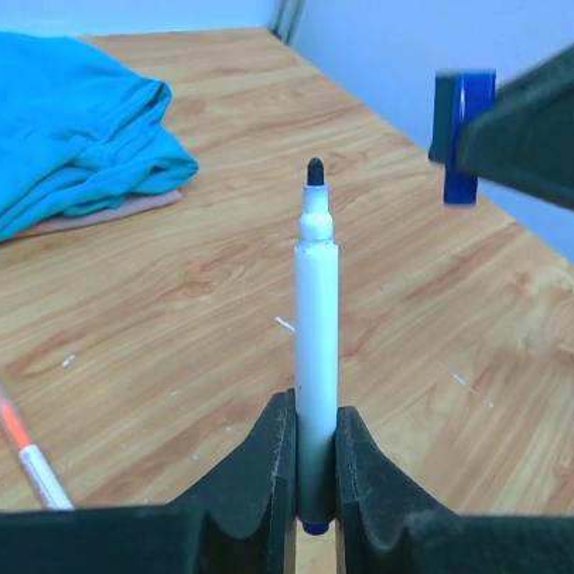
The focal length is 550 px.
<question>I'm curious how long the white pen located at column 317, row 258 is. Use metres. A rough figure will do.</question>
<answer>0.08</answer>
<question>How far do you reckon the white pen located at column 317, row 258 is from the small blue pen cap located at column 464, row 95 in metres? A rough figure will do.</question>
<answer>0.06</answer>
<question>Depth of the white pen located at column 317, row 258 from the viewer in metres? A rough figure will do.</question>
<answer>0.11</answer>
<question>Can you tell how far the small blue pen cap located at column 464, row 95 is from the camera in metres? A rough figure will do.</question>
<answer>0.13</answer>
